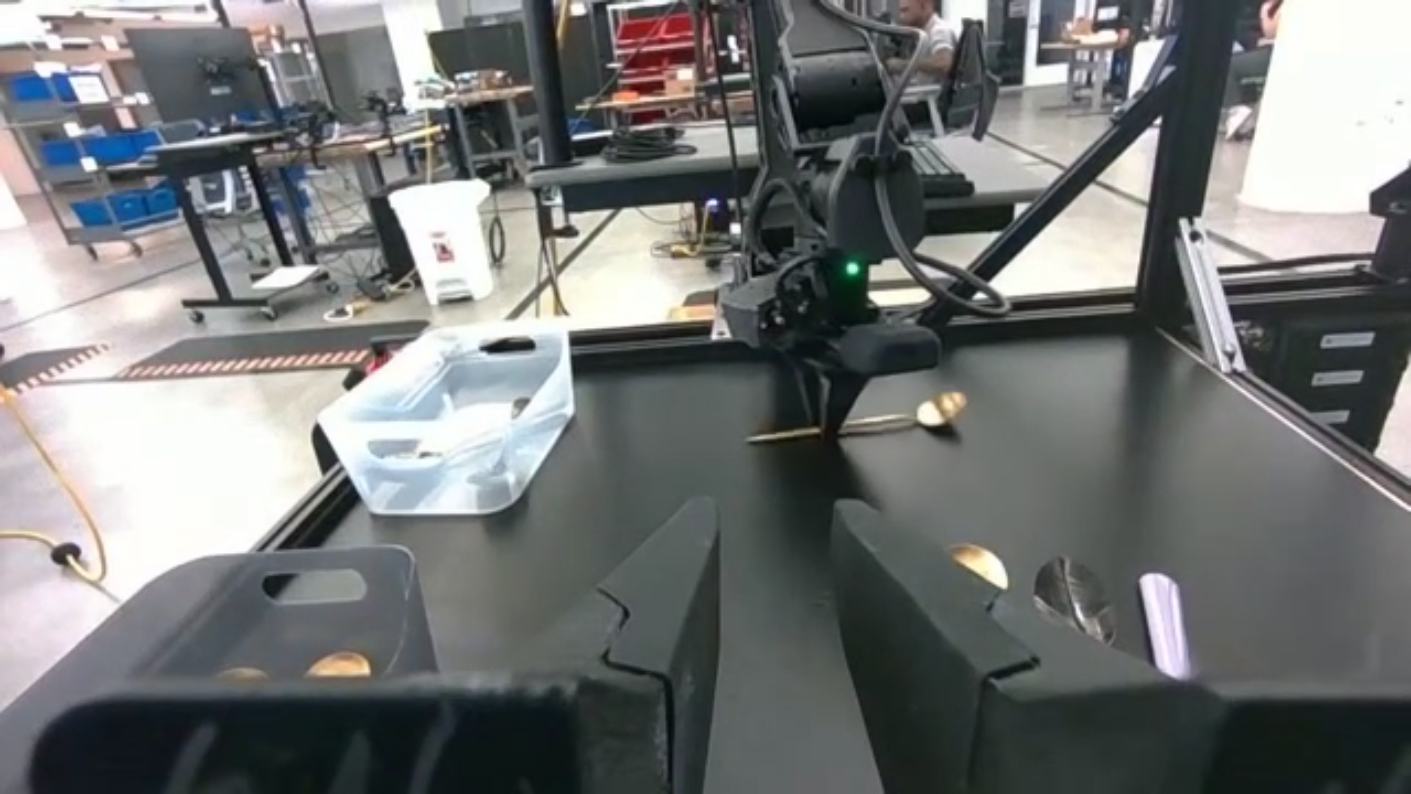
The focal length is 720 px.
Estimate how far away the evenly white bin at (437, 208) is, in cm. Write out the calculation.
True size ~ 57.6 cm
Opposite edges: (437, 185), (449, 299)
Size in pixels = sqrt((449 - 437)**2 + (299 - 185)**2) = 115 px
Depth = focal length * true size / size in pixels = 720 * 57.6 / 115 = 360.6 cm
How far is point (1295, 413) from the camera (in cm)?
52.2
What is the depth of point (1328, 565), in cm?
38.3
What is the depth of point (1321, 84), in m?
3.289
